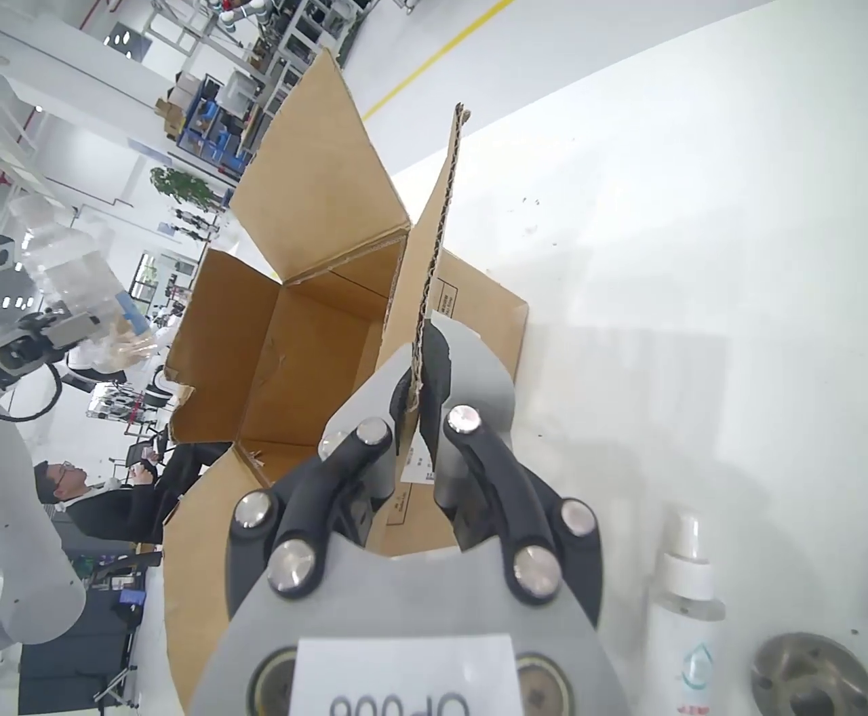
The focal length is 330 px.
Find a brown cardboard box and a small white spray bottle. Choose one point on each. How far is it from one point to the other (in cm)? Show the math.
Brown cardboard box: pixel (266, 356), depth: about 39.6 cm
Small white spray bottle: pixel (685, 615), depth: about 16.1 cm
Gap across the image: about 36.0 cm
Depth gap = 39.6 - 16.1 = 23.5 cm
Straight-line distance = sqrt(gap across the image^2 + depth gap^2) = sqrt(36.0^2 + 23.5^2) = 43.0 cm
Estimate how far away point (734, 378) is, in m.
0.19
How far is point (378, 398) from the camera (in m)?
0.10
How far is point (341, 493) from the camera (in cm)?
7.3
